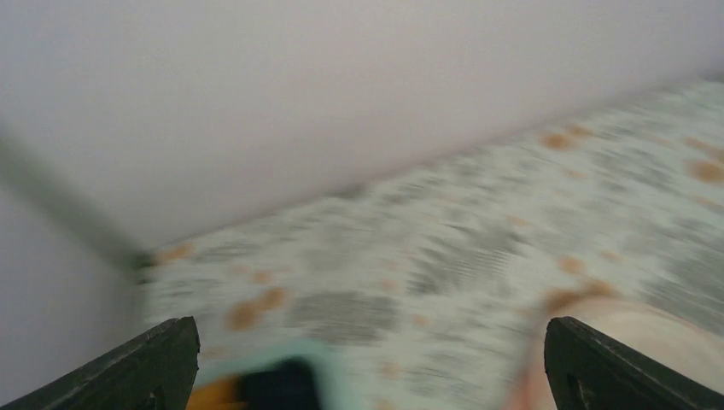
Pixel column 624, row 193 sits 46.6 centimeters from the camera.
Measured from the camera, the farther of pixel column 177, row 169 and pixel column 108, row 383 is pixel column 177, row 169.
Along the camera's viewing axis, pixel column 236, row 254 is 50.8 centimeters out.
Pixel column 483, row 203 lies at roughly 49.4 centimeters from the camera.
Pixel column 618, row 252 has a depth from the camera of 41.6 centimeters.
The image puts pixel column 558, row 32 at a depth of 44.9 centimeters.
